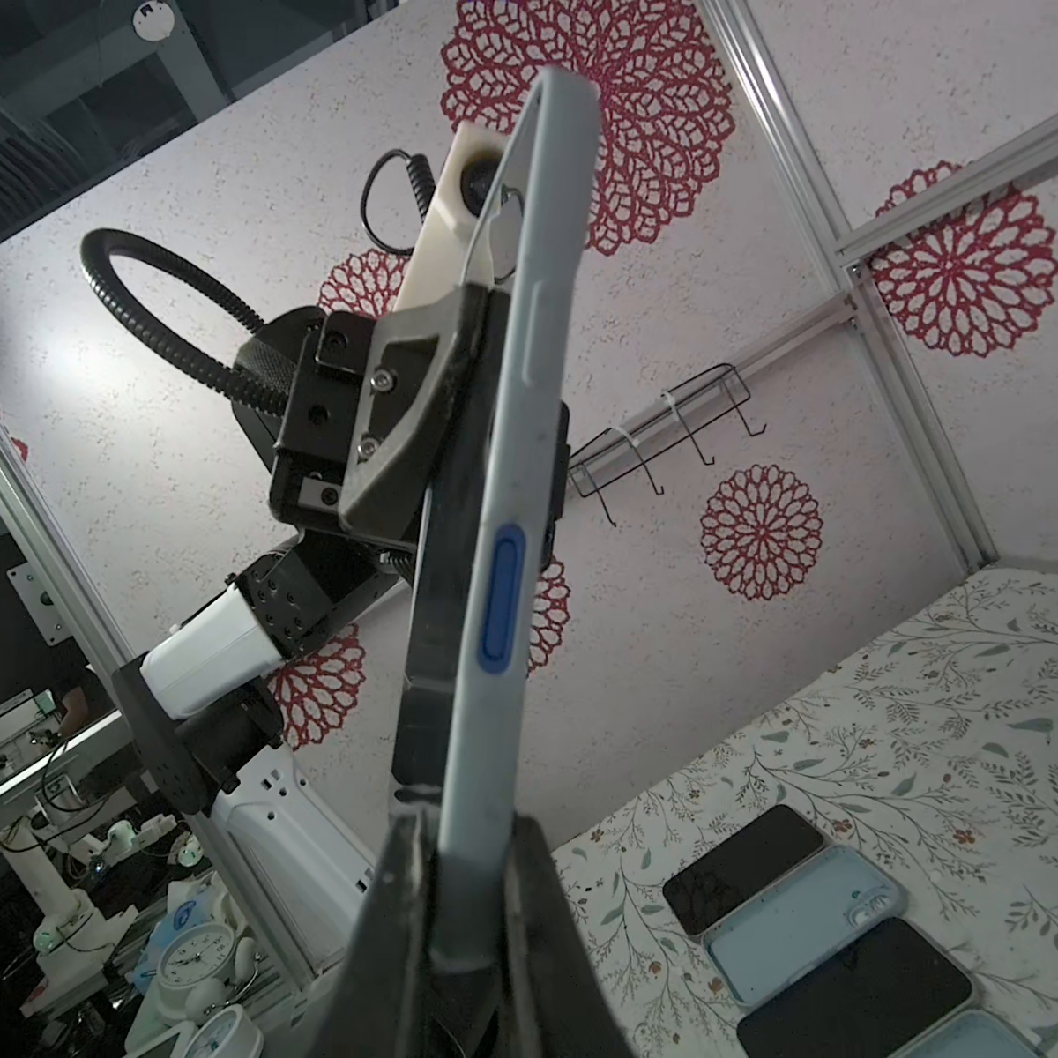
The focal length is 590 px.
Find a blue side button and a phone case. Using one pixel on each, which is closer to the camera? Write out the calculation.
Blue side button: at (510, 538), depth ≈ 9.1 cm
Phone case: at (834, 897), depth ≈ 48.1 cm
Comparison: 9.1 < 48.1
Closer: blue side button
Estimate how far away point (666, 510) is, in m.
0.787
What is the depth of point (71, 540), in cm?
72.8
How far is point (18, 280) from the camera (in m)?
0.708
